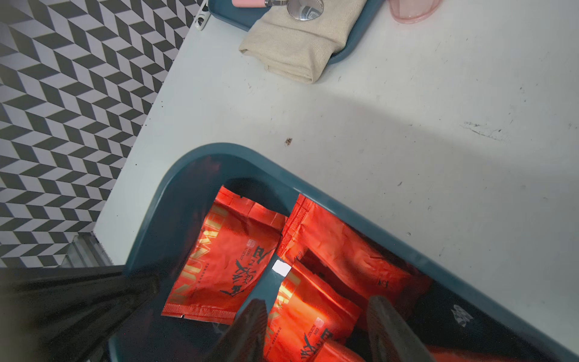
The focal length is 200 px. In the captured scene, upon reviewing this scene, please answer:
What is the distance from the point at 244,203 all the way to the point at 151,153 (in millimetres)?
332

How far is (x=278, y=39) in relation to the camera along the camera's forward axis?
0.857 ft

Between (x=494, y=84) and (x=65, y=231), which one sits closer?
(x=494, y=84)

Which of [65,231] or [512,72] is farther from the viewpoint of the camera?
[65,231]

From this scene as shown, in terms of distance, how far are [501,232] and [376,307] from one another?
15.9cm

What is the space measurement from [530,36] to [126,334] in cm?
39.9

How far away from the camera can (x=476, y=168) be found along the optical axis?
182mm

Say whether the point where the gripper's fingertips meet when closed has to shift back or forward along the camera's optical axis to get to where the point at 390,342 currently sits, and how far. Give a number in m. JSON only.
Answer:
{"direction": "back", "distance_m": 0.026}

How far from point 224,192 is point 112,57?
42.5 cm

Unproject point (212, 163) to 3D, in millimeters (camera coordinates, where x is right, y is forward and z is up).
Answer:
(-55, 130, 14)

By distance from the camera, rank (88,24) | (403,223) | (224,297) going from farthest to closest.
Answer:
(88,24) → (403,223) → (224,297)

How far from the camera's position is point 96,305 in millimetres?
117

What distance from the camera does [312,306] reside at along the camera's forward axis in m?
0.132

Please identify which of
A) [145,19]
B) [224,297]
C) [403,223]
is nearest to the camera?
[224,297]

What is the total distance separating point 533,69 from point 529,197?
109 millimetres

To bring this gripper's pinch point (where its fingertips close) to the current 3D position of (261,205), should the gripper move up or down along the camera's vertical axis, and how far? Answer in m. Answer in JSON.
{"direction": "up", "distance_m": 0.037}

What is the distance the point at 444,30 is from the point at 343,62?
0.104m

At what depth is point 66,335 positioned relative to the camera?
10.8cm

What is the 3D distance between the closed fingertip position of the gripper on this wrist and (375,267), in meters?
0.064

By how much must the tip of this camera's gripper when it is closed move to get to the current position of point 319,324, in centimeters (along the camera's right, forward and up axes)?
(1.2, 3.3, -3.1)

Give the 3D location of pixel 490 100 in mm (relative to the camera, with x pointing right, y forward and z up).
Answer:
(178, 187, 75)

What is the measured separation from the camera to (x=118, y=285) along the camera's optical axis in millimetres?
123

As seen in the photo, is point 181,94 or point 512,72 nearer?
point 512,72

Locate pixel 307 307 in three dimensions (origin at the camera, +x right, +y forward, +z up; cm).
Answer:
(0.6, 13.2, -7.3)

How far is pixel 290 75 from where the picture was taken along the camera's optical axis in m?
0.267

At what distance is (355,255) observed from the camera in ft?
0.456

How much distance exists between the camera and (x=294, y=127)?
259 millimetres
